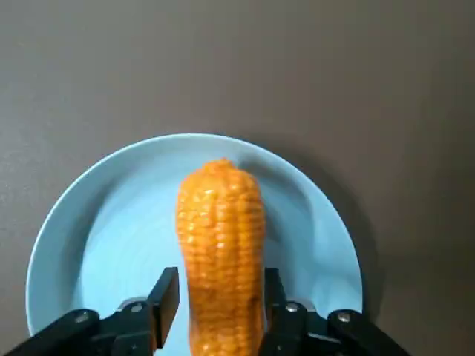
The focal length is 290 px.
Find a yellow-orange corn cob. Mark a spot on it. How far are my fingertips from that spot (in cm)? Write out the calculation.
Where the fingertips would meet: pixel (222, 279), depth ≈ 15.6 cm
Yellow-orange corn cob: pixel (220, 207), depth ≈ 12.5 cm
Ahead = object depth − fingertip depth = 12.5 − 15.6 = -3.1 cm
Right of the fingertips ≈ 0.1 cm
Down from the fingertips ≈ -4.2 cm
Straight-line distance = √(ahead² + right² + down²) = √((-3.1)² + 0.1² + (-4.2)²) = 5.2 cm
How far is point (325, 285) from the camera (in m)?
0.16
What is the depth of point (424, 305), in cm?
17.2
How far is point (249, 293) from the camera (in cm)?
13.0
